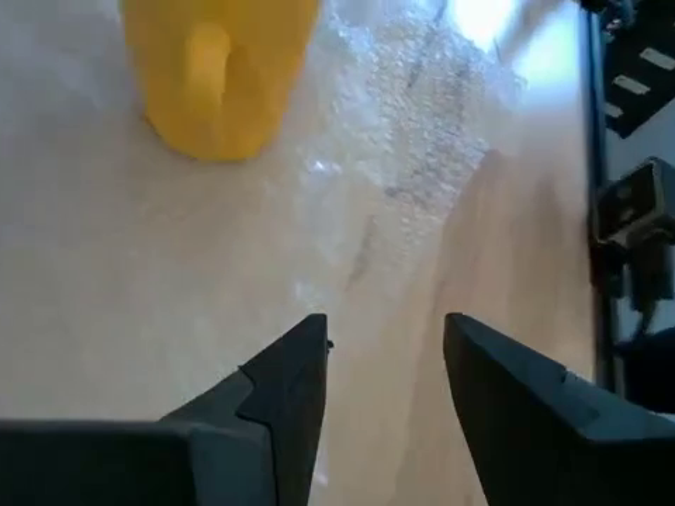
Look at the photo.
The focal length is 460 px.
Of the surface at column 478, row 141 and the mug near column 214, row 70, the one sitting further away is the surface at column 478, row 141.
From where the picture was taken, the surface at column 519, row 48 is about 367 millimeters away.
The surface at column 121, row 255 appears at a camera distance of 196 millimeters.
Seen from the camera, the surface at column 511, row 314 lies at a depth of 236 millimeters.
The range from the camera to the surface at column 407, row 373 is 205 millimeters.
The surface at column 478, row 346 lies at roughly 83 millimeters from the camera.
